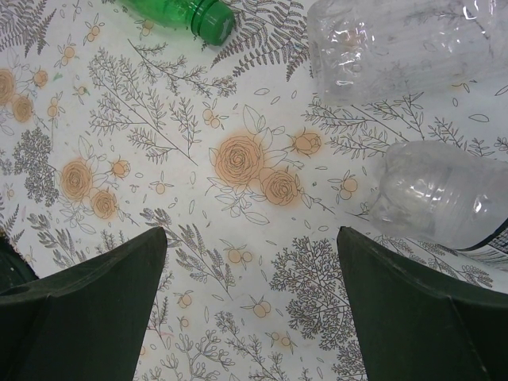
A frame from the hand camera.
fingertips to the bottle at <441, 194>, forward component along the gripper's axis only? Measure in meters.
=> About 0.020 m
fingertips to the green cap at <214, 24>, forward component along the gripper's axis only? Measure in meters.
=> About 0.162 m
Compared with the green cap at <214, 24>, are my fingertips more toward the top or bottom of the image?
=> Bottom
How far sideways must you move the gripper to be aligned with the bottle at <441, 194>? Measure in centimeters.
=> 9.7 cm right
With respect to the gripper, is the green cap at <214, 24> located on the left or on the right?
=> Left
